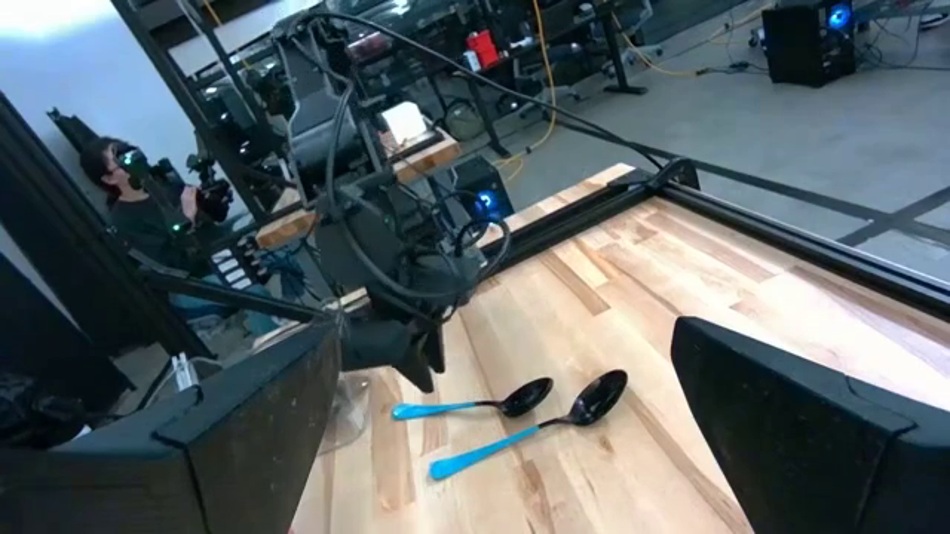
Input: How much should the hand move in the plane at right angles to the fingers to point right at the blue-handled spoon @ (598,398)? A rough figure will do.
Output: 0.10 m to the right, 0.21 m down.
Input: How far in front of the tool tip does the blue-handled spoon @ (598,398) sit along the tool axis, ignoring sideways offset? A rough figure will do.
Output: 0.27 m.
